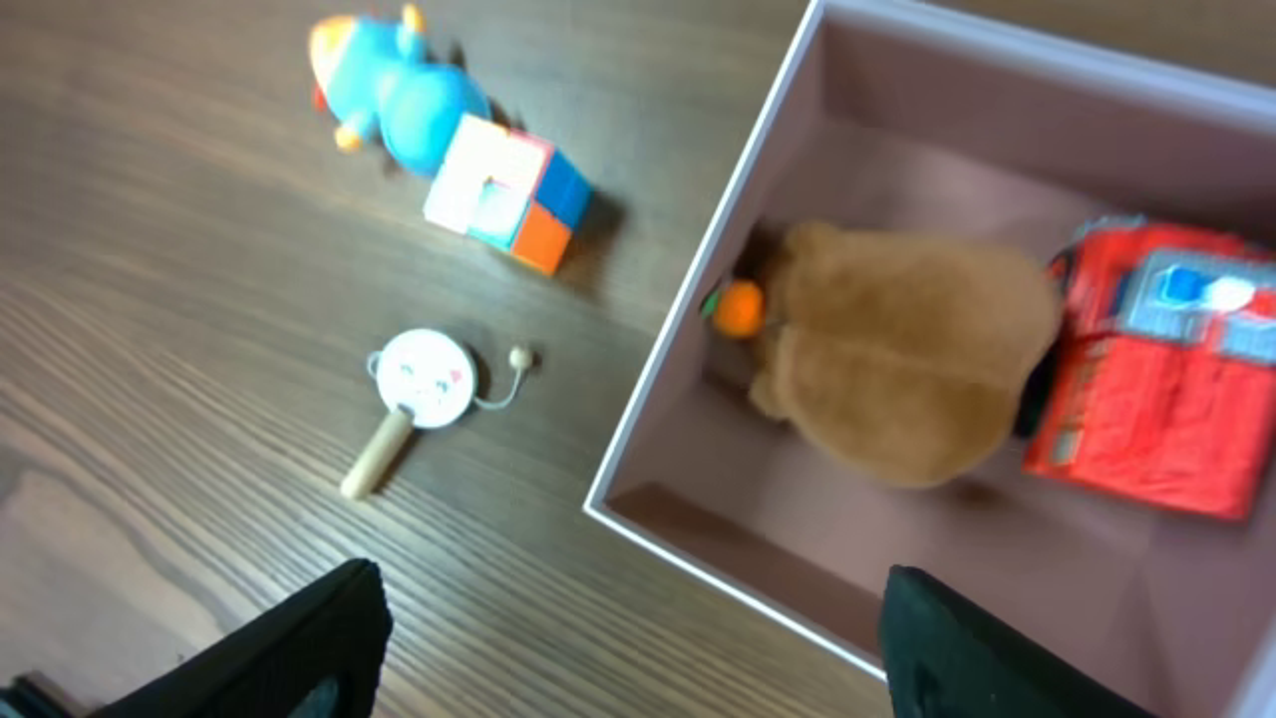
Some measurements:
Looking at this photo, what's the depth of the red toy seen at <1153, 431>?
A: 194 millimeters
B: 89 millimeters
C: 19 millimeters
D: 41 millimeters
A: 194 millimeters
From this photo, how wide is the brown plush toy seen at <906, 330>?
A: 97 millimeters
B: 161 millimeters
C: 267 millimeters
D: 443 millimeters
A: 97 millimeters
What's the depth to the brown plush toy seen at <906, 330>?
A: 47 millimeters
B: 201 millimeters
C: 23 millimeters
D: 97 millimeters
B: 201 millimeters
Across, is the two-by-two puzzle cube bigger than 200 millimeters?
A: Yes
B: No
B: No
